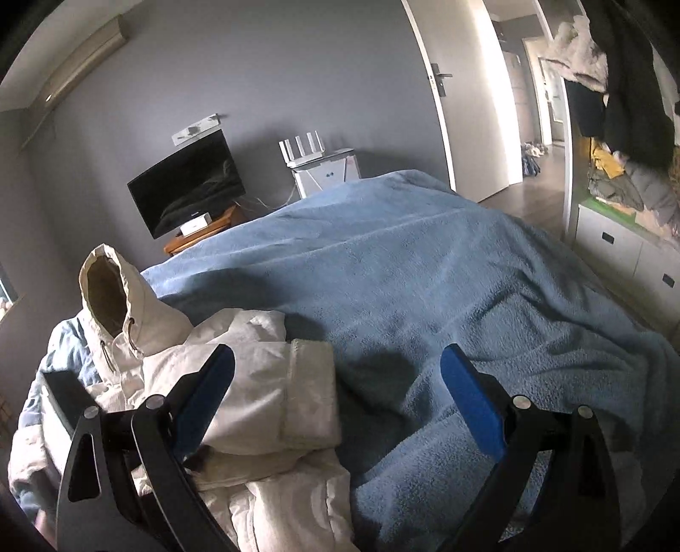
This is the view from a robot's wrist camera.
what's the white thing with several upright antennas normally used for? it's a router, normally used to provide wi-fi.
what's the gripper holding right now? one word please nothing
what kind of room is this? a bedroom
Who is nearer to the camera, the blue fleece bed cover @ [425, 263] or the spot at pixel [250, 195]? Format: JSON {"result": "blue fleece bed cover @ [425, 263]"}
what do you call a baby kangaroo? a joey
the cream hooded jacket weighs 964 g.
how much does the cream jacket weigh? it weighs 964 g.
